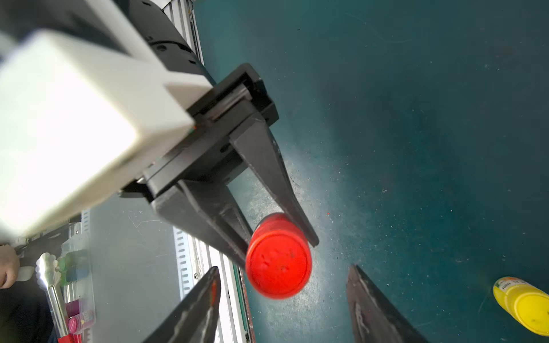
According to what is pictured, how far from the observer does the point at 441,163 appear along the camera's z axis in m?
0.238

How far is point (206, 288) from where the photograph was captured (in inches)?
3.46

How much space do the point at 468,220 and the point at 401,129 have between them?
12.4cm

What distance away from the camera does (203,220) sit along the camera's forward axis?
105 millimetres

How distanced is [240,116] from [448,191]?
263mm

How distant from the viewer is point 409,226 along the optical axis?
244 millimetres

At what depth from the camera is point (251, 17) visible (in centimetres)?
39.2

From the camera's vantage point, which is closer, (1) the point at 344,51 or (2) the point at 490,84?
(2) the point at 490,84

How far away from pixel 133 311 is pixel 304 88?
58.1cm

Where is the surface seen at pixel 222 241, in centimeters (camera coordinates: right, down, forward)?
(-3.1, 3.8, 10.7)

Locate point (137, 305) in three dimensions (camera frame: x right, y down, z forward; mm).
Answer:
(-320, 290, 434)

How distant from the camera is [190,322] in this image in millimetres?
75

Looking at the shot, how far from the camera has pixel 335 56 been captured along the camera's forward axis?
30.9 cm

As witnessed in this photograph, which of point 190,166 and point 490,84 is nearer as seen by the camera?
point 190,166

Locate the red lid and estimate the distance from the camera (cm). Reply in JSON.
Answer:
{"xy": [278, 264], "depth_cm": 8.8}

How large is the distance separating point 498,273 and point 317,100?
29.1 cm

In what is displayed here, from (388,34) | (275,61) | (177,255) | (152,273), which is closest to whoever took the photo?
(388,34)

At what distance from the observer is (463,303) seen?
0.706ft
